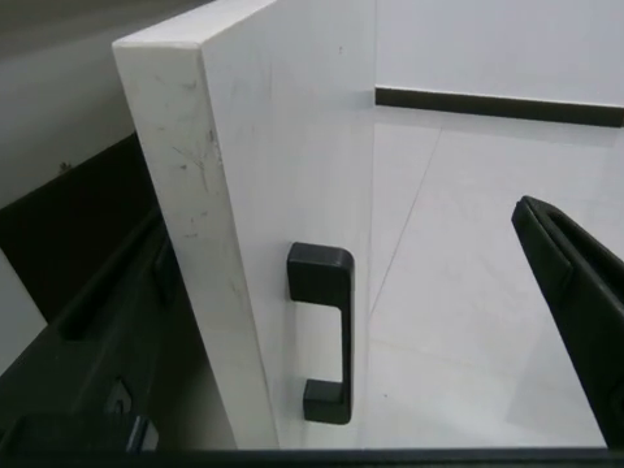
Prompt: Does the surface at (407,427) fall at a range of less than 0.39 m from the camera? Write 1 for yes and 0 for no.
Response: 0

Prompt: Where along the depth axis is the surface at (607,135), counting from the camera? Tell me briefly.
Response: I'd say 1.42 m.

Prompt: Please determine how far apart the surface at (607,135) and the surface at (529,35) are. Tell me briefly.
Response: Roughly 0.43 m.

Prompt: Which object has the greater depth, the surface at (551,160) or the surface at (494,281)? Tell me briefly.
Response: The surface at (551,160) is more distant.

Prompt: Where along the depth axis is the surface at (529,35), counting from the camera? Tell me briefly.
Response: The camera is 1.44 m from the surface at (529,35).

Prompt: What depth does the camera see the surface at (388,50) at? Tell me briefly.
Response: Somewhere near 1.61 m.

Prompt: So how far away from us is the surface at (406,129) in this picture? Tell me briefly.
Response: 1.46 m from the camera.

